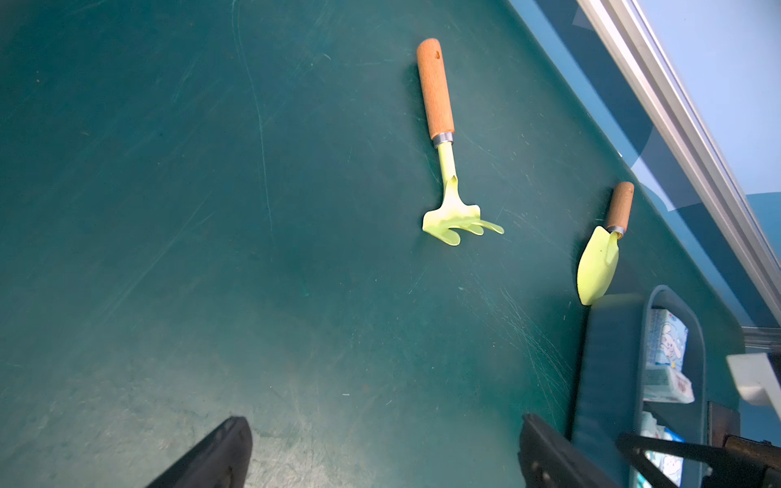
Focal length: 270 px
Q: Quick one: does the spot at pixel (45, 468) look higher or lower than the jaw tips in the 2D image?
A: In the 2D image, the spot at pixel (45, 468) appears lower than the jaw tips.
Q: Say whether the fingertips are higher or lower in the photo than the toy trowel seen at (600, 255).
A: The fingertips are lower in the photo.
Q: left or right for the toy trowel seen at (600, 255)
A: Should be right.
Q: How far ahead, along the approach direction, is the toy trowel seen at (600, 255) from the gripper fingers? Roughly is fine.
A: 10 inches ahead.
